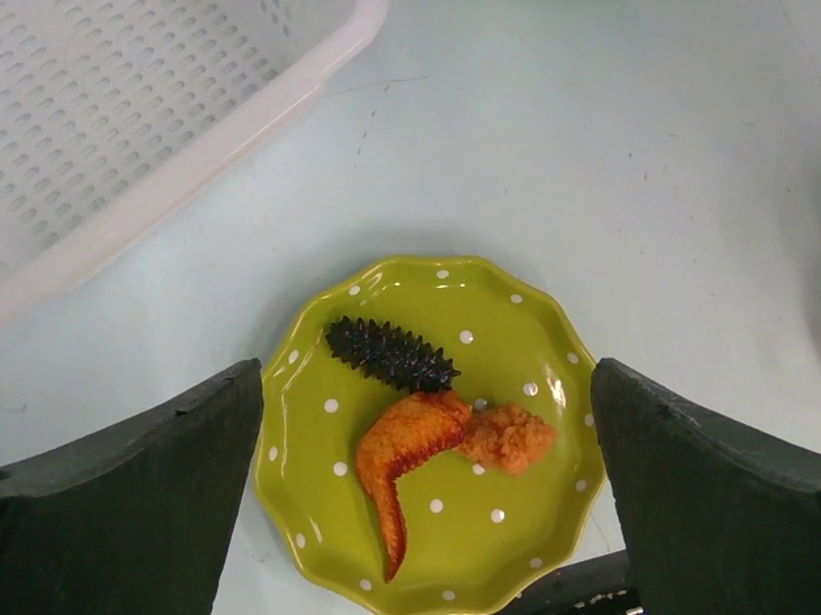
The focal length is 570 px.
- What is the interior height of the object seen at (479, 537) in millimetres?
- around 14 millimeters
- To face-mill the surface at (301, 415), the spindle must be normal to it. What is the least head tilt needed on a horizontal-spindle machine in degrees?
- around 86 degrees
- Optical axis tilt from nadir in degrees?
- around 9 degrees
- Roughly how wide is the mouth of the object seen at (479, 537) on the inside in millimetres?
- around 182 millimeters
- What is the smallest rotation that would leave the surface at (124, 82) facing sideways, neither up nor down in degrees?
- around 89 degrees
